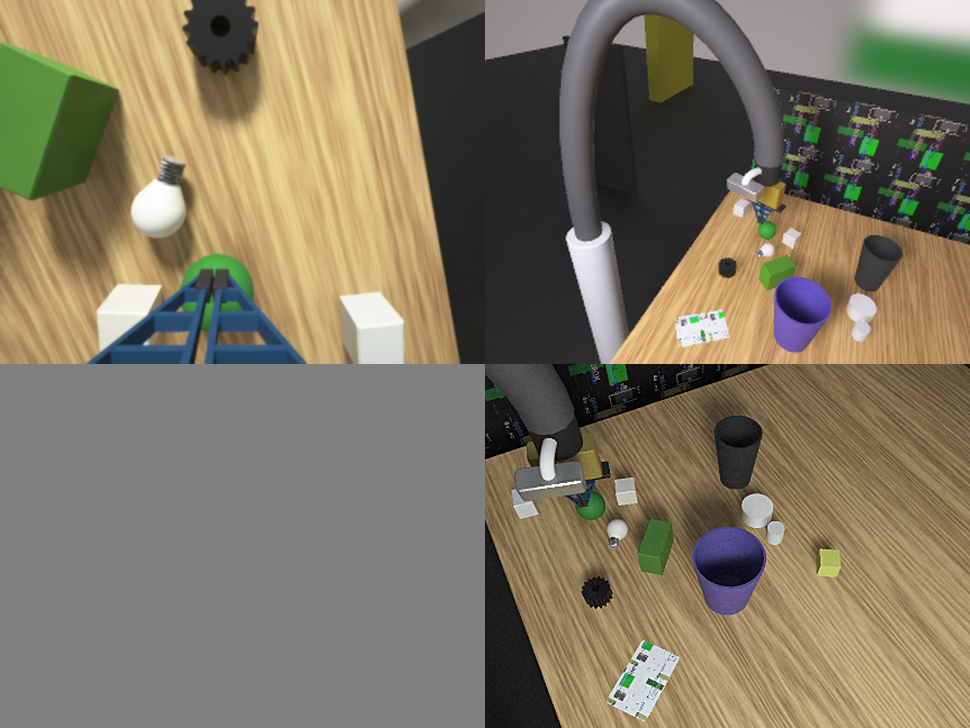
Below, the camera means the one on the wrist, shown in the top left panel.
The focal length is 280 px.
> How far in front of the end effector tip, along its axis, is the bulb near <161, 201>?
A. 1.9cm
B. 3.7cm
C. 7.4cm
B.
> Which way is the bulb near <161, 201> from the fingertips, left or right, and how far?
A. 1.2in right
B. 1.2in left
B.
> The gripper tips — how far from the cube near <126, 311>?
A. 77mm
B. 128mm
A.
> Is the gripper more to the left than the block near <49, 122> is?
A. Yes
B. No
B.
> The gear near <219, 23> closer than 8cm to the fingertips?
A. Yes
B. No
B.
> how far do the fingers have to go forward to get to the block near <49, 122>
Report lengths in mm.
16mm
